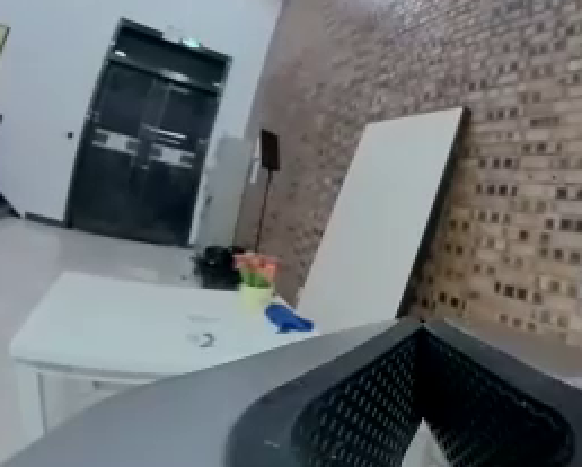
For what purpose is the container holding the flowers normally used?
It is normally used to hold and display flowers or plants.
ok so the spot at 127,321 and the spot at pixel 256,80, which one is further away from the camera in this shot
The spot at pixel 256,80
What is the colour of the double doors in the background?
Black or dark grey
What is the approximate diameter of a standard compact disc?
About 12 centimetres
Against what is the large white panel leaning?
The brick wall
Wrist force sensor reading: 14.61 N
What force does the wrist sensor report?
The wrist sensor reports a force of 14.61 N.
